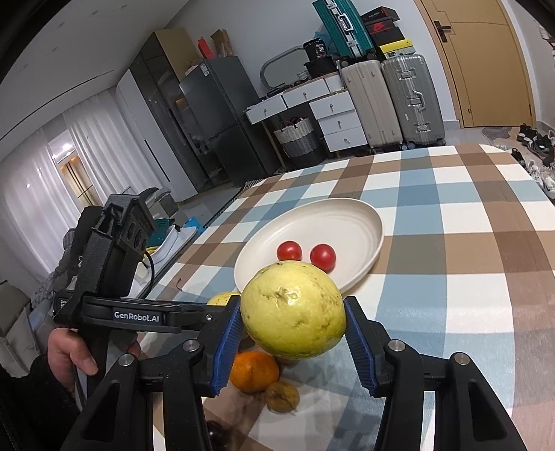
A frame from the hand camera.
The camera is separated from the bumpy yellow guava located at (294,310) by 9.0 cm.
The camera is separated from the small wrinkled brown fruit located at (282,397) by 13.3 cm.
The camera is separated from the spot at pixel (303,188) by 50.3 cm.
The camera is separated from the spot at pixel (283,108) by 179.9 cm.
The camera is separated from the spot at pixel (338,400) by 13.2 cm.
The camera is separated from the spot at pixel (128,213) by 16.5 cm.
